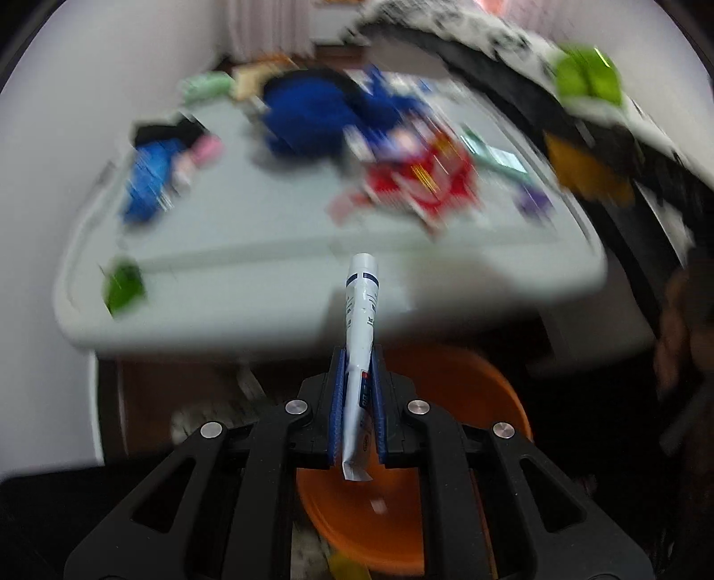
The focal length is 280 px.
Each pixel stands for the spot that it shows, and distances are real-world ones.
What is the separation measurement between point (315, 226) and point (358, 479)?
0.568 ft

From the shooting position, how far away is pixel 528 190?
0.270m

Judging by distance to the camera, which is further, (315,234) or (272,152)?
(272,152)

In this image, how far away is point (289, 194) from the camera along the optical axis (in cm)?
22.1

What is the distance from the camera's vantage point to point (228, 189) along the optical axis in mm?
218

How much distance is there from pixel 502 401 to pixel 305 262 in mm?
242

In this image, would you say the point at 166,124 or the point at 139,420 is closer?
the point at 166,124

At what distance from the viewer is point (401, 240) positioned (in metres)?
0.208

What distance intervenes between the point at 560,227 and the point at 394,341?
9.61 inches

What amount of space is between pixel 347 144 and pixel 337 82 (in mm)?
67

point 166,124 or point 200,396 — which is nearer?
point 166,124

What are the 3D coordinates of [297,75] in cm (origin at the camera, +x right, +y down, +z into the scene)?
(-6.1, -21.0, 20.4)

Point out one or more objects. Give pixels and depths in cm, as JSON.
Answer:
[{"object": "tube", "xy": [362, 321], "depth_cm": 12.3}, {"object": "orange basin", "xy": [469, 384], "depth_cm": 26.7}]

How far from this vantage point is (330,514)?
0.189m

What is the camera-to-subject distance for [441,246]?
0.211 m

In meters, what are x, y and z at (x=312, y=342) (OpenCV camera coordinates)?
(-0.029, 0.032, 0.164)

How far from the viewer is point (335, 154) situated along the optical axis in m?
0.252

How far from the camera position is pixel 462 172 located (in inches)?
8.69
